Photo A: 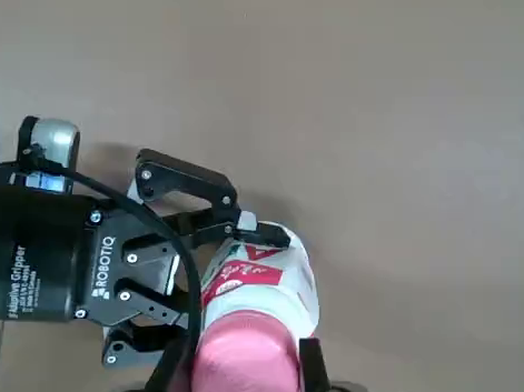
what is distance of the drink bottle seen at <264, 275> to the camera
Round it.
roughly 18 centimeters
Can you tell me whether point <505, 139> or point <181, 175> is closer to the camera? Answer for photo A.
point <181, 175>
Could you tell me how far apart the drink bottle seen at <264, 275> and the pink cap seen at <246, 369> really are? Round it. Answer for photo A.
roughly 5 centimeters
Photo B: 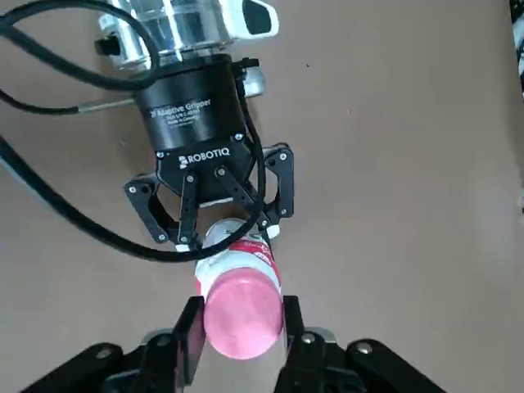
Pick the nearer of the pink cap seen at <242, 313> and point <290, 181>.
the pink cap seen at <242, 313>
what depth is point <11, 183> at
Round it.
roughly 31 centimeters
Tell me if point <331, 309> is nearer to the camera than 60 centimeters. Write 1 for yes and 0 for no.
1
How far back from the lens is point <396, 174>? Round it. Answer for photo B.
roughly 39 centimeters
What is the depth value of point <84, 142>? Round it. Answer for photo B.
roughly 32 centimeters
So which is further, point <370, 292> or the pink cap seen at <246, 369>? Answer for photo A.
point <370, 292>
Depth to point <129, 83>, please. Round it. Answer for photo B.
roughly 19 centimeters
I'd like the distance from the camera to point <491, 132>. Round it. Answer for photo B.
roughly 42 centimeters
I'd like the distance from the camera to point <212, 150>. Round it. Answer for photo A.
roughly 36 centimeters
